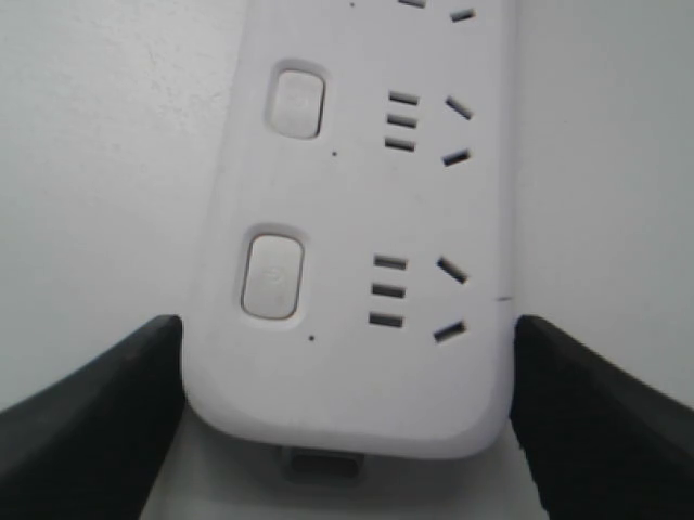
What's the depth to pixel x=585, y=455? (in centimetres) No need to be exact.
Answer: 9 cm.
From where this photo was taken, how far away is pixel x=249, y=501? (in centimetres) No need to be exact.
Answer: 12 cm.
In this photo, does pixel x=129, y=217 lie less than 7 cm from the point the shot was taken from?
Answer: No.
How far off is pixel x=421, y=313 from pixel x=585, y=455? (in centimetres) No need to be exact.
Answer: 4 cm.
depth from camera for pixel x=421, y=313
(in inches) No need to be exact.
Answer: 4 in.
